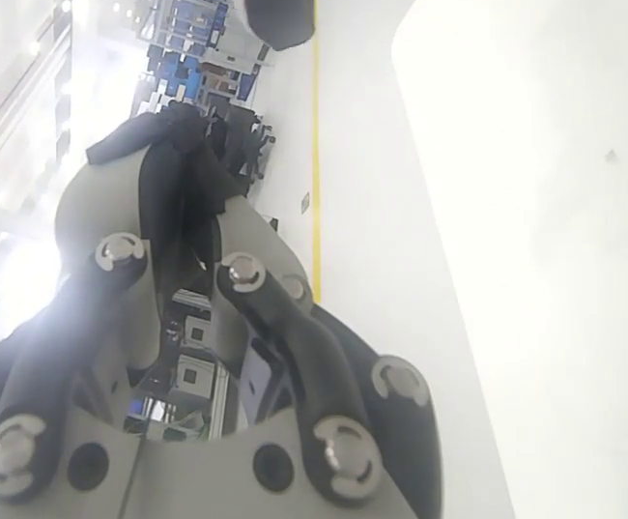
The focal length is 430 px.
From this vantage point, how far off is the spot at [117, 1] in metres? Answer: About 8.40 metres.
i need the depth for the spot at [470, 463]
Answer in metres. Answer: 1.47 metres, roughly.
I need the actual distance from the spot at [367, 136] to the spot at [470, 463], not the on-screen one. Answer in metres. Answer: ~1.54 metres
How far does the spot at [562, 353] lie from the point of view of this shot in metres? Answer: I'd say 0.42 metres.
What's the distance between the spot at [562, 353] and the spot at [214, 370] in metres? Answer: roughly 3.07 metres
Which of the spot at [214, 370] or the spot at [168, 20] is the shorter distance from the camera? Answer: Should be the spot at [214, 370].
The spot at [367, 136] is it farther from camera than the spot at [231, 74]? Answer: no
What distance separates the spot at [231, 74] from the spot at [117, 1] in metres? Answer: Roughly 4.65 metres.
